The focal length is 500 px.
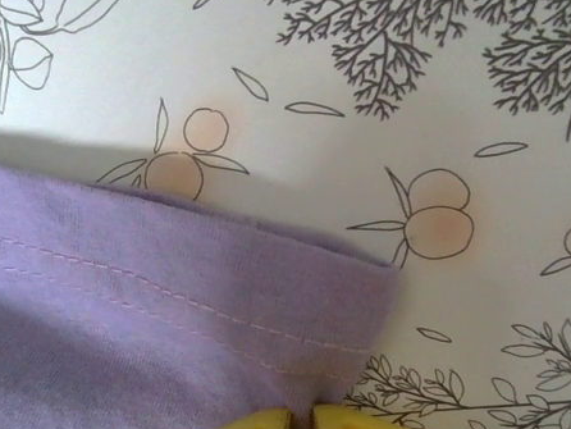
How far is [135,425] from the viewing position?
0.10m

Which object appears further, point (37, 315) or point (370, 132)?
point (37, 315)

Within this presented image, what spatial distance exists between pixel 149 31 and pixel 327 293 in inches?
2.20

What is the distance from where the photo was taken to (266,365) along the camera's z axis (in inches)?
3.53

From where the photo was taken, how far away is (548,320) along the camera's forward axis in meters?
0.08

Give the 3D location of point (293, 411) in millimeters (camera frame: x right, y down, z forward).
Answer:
(2, 36, 90)

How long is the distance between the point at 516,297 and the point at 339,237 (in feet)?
0.10

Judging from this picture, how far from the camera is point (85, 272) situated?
0.315 feet

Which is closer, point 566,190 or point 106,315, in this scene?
point 566,190

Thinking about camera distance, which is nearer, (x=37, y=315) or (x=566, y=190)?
(x=566, y=190)

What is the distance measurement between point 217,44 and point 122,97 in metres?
0.02

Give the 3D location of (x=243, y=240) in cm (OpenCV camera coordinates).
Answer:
(-0.7, 0.5, 8.8)

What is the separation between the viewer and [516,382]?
81mm

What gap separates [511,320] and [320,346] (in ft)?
0.11

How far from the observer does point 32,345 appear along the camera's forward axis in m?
0.10

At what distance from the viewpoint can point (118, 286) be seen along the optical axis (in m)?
0.10

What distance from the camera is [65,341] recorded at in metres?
0.10

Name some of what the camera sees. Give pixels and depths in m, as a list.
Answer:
- t-shirt [77,316]: 0.101 m
